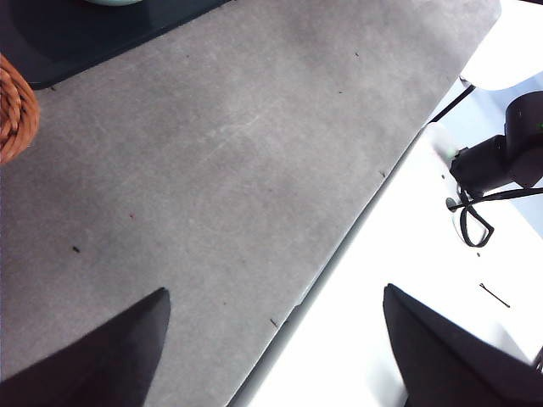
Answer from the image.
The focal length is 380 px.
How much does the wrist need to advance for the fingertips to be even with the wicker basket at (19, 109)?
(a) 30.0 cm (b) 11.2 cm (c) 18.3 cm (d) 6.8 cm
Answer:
b
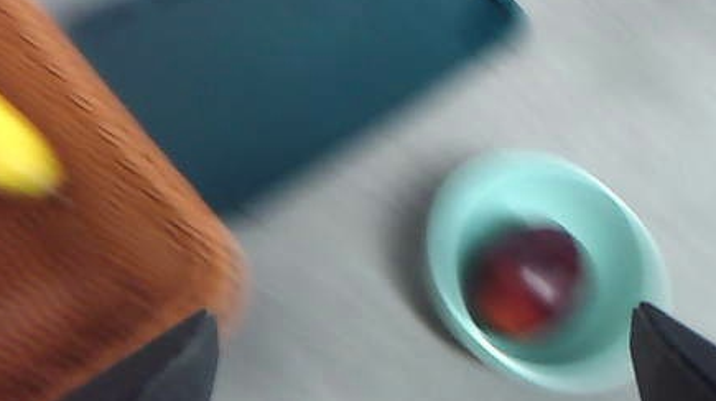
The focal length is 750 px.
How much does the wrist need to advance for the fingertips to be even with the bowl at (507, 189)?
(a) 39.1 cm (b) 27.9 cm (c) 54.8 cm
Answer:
b
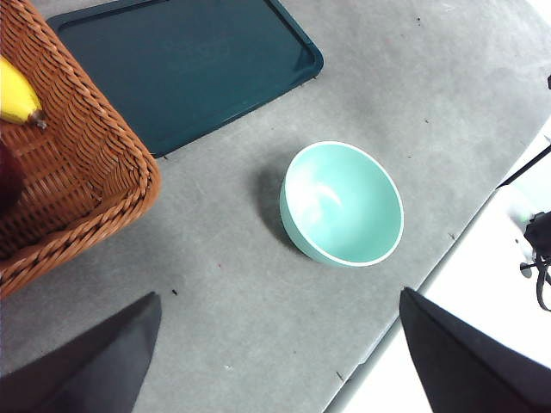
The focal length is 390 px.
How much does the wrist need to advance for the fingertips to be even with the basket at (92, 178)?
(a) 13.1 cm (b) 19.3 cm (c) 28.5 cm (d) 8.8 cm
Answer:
b
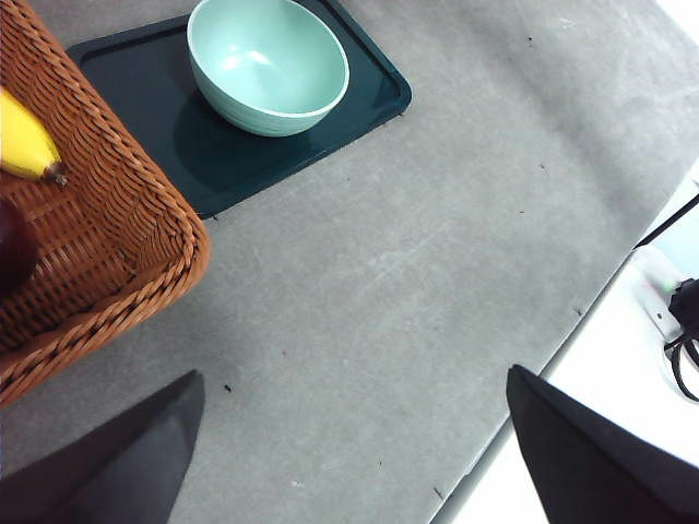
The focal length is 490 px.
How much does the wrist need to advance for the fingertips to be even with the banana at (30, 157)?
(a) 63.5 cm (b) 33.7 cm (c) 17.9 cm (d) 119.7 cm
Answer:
c
